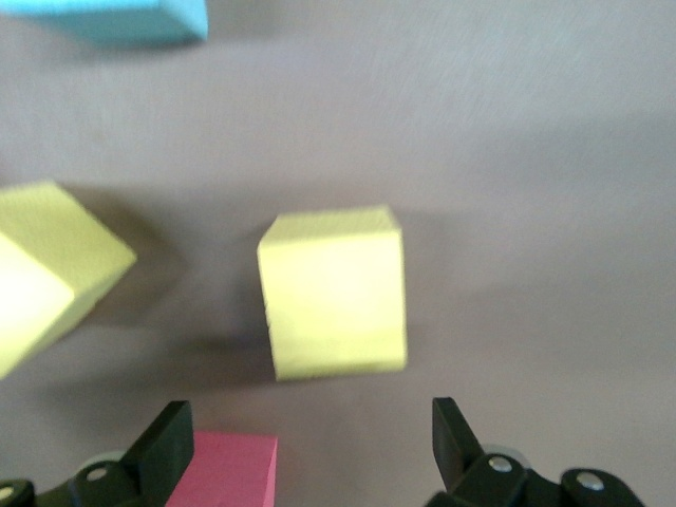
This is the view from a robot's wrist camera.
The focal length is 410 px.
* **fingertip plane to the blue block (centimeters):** 1.3
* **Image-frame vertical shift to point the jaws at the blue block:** up
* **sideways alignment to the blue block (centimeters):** left: 8.2
